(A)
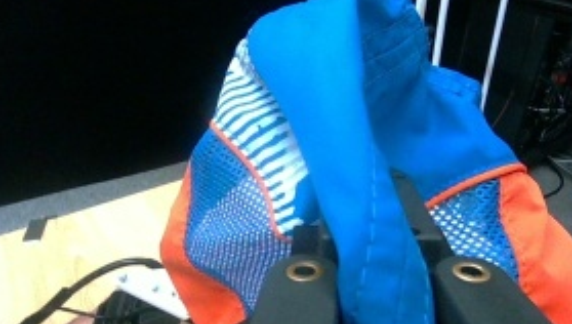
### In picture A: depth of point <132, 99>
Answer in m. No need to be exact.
1.5

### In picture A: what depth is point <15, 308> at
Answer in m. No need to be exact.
0.5

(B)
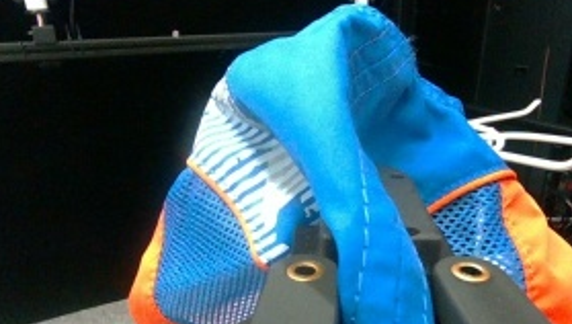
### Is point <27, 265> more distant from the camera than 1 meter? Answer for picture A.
no

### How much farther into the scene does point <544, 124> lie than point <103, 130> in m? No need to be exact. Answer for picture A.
0.3

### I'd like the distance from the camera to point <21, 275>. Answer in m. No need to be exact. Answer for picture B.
1.4

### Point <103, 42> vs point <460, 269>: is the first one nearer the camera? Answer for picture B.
no

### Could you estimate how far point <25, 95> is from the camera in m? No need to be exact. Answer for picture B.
1.2

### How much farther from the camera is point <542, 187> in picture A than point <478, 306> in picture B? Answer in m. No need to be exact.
1.7

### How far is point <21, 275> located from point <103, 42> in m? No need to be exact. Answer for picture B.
0.8

